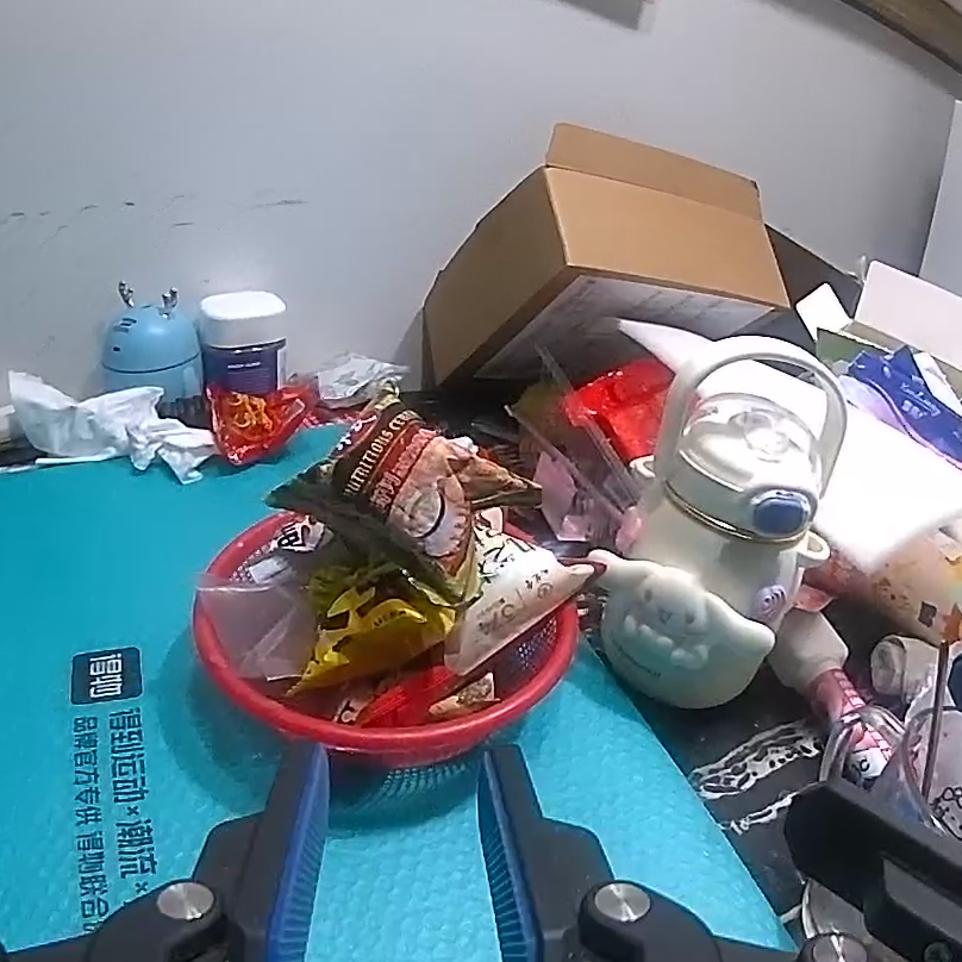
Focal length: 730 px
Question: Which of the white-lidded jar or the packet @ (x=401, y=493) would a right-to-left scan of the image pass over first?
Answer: The packet

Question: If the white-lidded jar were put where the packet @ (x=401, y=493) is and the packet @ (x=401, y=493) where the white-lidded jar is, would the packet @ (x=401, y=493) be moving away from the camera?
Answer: Yes

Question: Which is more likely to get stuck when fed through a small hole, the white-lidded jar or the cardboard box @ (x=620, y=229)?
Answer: The cardboard box

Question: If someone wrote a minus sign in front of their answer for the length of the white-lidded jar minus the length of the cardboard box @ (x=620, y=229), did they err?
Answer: No

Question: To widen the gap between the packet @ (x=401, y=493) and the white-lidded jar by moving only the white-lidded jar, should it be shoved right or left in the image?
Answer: Left

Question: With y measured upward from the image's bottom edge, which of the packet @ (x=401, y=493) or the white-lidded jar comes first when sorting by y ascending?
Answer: The packet

